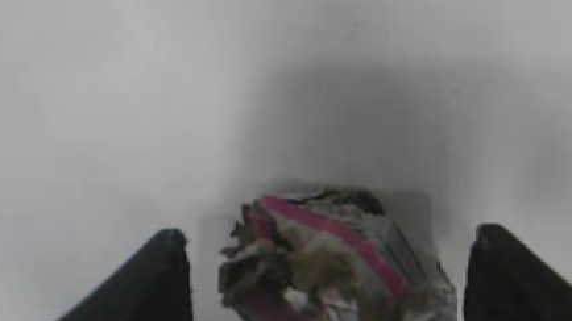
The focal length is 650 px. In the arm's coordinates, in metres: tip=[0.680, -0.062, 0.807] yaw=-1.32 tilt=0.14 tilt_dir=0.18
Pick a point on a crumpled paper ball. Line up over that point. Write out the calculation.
Crumpled paper ball: at (336, 287)
Spot straight below the gripper: (325, 246)
Gap right in the picture: about 0.001 m
Gap up in the picture: about 0.002 m
Picture right, in the arm's axes = (cos(yaw), sin(yaw)) = (cos(-1.32), sin(-1.32)) = (0.248, -0.969)
Picture up, in the arm's axes = (-sin(yaw), cos(yaw)) = (0.969, 0.248)
Move = gap right * picture right + gap up * picture up = 0.001 * (0.248, -0.969) + 0.002 * (0.969, 0.248) = (0.002, 0.000) m
Goal = tip + move = (0.680, -0.062) + (0.002, 0.000) = (0.682, -0.062) m
Distance to move = sqrt(0.002^2 + 0.000^2) = 0.002 m
Lined up to begin with (within 0.02 m)? 0.002 < 0.02, so yes
